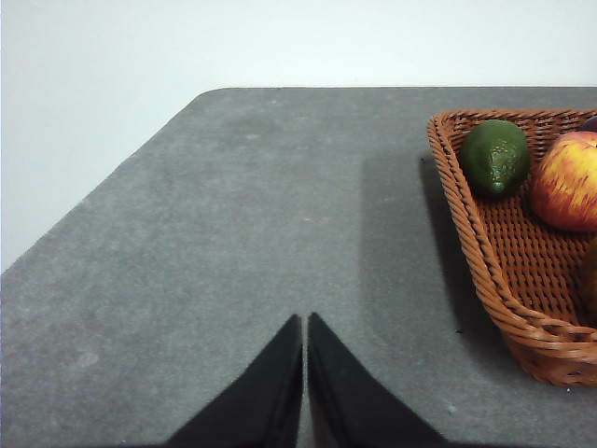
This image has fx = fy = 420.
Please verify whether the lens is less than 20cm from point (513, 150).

No

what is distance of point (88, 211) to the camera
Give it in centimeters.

39.9cm

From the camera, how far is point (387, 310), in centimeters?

28.1cm

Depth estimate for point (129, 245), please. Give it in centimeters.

35.1cm

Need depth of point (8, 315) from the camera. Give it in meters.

0.289m

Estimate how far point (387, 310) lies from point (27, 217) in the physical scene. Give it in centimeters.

87.6cm

